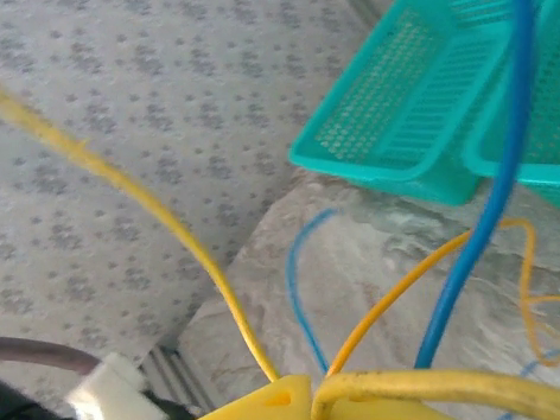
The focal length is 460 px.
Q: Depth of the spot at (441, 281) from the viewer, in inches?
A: 17.9 inches
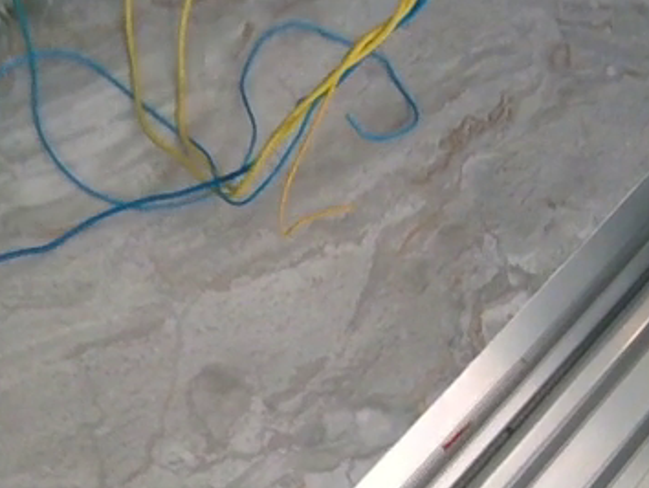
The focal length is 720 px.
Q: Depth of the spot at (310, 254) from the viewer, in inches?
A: 13.8 inches
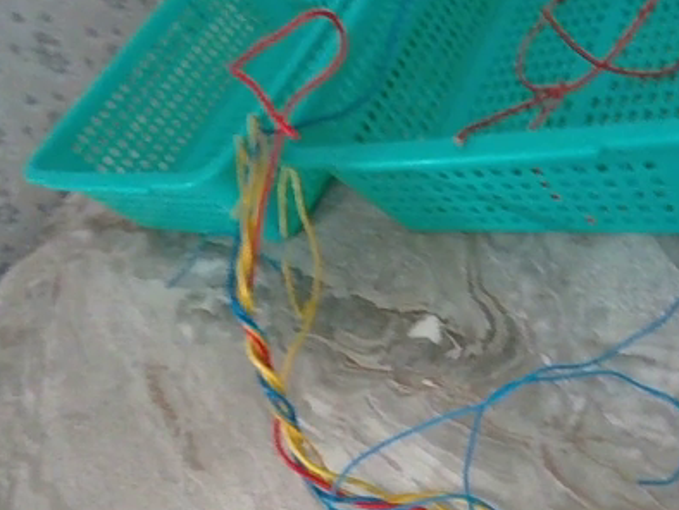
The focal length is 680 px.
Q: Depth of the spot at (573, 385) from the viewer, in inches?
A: 12.8 inches
